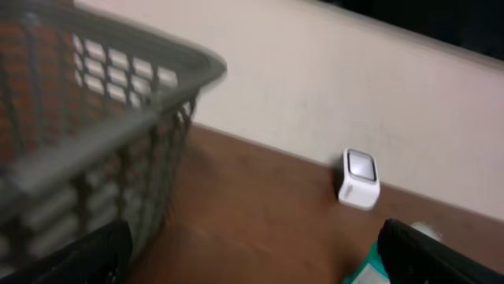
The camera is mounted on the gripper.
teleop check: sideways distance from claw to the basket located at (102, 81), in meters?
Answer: left 0.205
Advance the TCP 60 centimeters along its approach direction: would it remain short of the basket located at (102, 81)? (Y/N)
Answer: N
